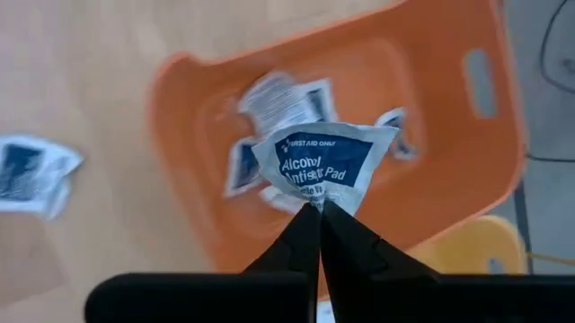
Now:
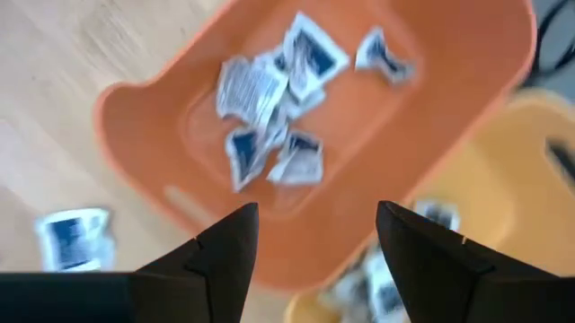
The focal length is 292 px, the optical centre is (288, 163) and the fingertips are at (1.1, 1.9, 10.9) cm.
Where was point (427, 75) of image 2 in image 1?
[422, 165]
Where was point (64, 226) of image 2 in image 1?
[22, 153]
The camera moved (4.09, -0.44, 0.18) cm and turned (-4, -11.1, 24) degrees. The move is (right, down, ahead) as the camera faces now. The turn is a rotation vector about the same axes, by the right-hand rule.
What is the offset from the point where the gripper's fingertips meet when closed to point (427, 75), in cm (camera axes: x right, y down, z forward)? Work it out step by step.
Same point in image 1: (422, 165)
Lens distortion: small
Without the rotation = (422, 165) rotated by (4, 11.1, -24) degrees = (481, 70)
Disparity in x = 481 - 427 = 54 px
Pixels from centre = 481 - 288 = 193 px
Depth = (focal length × move right - pixels from centre × move ahead) / disparity = (292 × 4.09 - 193 × 0.18) / 54 = (1194.28 - 34.74) / 54 = 1159.54 / 54 = 21.5 cm
Right of the camera = (x - centre x) × depth / focal length = (427 - 288) × 21.5 / 292 = 10.2 cm
Down from the camera = (y - centre y) × depth / focal length = (75 - 163) × 21.5 / 292 = -6.5 cm
Offset = (right, down, depth) - fingertips = (10.2, -6.5, 21.5) - (1.1, 1.9, 10.9) = (9.1, -8.4, 10.6) cm
Would closing now pinch that exact spot? no
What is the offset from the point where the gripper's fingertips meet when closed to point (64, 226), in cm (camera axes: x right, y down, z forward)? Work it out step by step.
Same point in image 1: (22, 153)
Lens distortion: small
Without the rotation = (22, 153) rotated by (4, 11.1, -24) degrees = (123, 219)
Disparity in x = 123 - 64 = 59 px
Pixels from centre = 123 - 288 = -165 px
Depth = (focal length × move right - pixels from centre × move ahead) / disparity = (292 × 4.09 - (-165) × 0.18) / 59 = (1194.28 - (-29.7)) / 59 = 1223.98 / 59 = 20.7 cm
Right of the camera ≈ -16.2 cm
Down from the camera ≈ 4.6 cm
Offset = (right, down, depth) - fingertips = (-16.2, 4.6, 20.7) - (1.1, 1.9, 10.9) = (-17.3, 2.7, 9.8) cm
Would closing now pinch that exact spot? no
